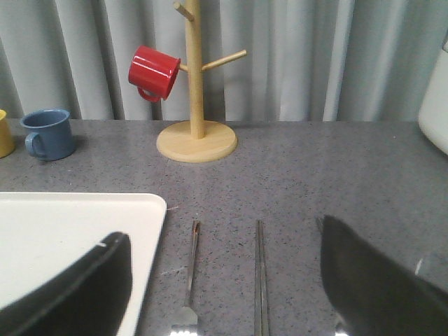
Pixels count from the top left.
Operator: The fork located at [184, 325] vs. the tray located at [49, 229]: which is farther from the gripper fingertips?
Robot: The tray
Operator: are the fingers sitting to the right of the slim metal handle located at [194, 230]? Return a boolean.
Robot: True
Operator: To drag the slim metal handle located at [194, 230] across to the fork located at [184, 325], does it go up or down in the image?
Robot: Down
